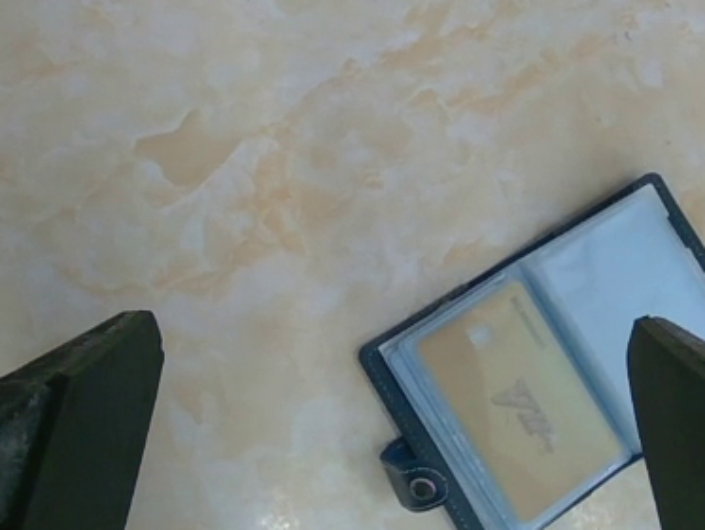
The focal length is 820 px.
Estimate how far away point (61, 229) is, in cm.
32.5
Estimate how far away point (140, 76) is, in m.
0.340
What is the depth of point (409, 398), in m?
0.333
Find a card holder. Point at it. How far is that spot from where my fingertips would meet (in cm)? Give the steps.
Where the fingertips would meet: at (387, 339), depth ≈ 14.9 cm
Card holder: at (499, 379), depth ≈ 33.7 cm
Ahead = object depth - fingertip depth = 33.7 - 14.9 = 18.8 cm
Right of the fingertips ≈ 4.6 cm
Down from the fingertips ≈ 4.1 cm
Straight-line distance = sqrt(ahead^2 + right^2 + down^2) = sqrt(18.8^2 + 4.6^2 + 4.1^2) = 19.8 cm
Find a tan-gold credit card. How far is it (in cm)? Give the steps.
Position in the image: (537, 430)
Opposite edges: (465, 312), (576, 489)
Span in the image = sqrt((576 - 465)^2 + (489 - 312)^2) = 209 px
Actual span ≈ 8.6 cm
Depth = focal length * actual span / span in the image = 820 * 8.6 / 209 = 33.7 cm
